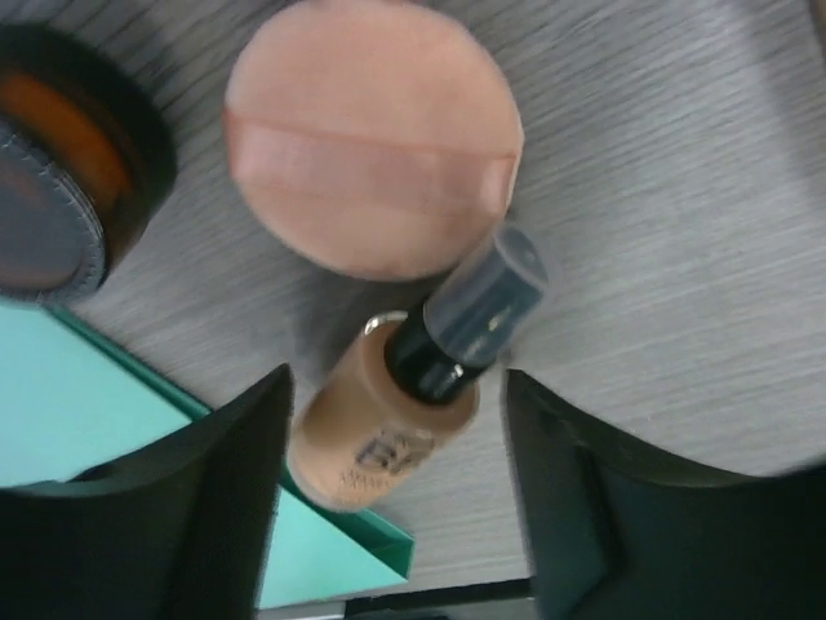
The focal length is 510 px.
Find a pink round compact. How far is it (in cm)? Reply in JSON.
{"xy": [371, 116], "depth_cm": 9.2}
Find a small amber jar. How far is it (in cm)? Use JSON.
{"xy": [87, 151], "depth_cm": 9.0}
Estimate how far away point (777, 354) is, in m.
0.144
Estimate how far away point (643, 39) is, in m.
0.091
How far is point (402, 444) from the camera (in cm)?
12.3
